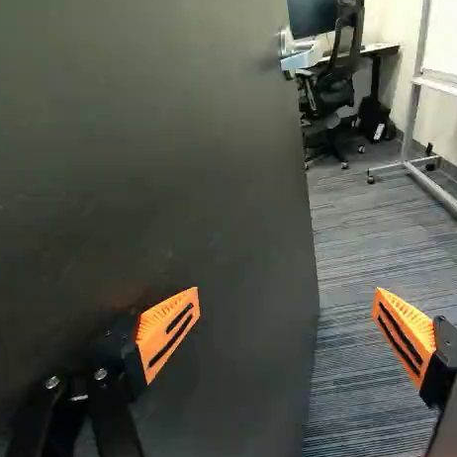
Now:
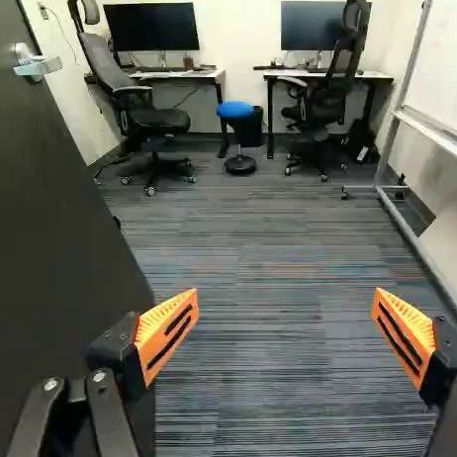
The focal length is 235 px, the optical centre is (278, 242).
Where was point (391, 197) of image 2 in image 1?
[423, 171]
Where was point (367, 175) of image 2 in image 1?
[388, 153]
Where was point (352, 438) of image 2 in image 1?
hidden
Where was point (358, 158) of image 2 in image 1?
[375, 137]
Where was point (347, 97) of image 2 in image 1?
[354, 76]
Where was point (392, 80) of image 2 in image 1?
[398, 47]
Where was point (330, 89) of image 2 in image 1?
[336, 72]
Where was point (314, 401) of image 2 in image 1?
[397, 404]
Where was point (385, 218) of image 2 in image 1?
[421, 194]
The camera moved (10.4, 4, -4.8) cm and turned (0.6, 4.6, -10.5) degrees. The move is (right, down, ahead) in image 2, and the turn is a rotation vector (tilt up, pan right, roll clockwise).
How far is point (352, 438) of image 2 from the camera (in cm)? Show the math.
Same point in image 1: hidden, so can't triangulate
Depth by eye: about 80.3 cm
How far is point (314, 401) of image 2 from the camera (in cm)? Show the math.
Same point in image 1: (397, 404)
Lens distortion: small
Corrected for the turn = (397, 404) rotated by (-0.6, -4.6, 10.5) degrees = (345, 419)
Parallax in x = 345 - 314 = 31 px
Pixels from centre = 345 - 278 = 67 px
Depth = (focal length * move right - pixels from centre * move ahead) / parallax = (235 * 10.4 - 67 * (-4.8)) / 31 = (2444 - (-321.6)) / 31 = 2765.6 / 31 = 89.2 cm
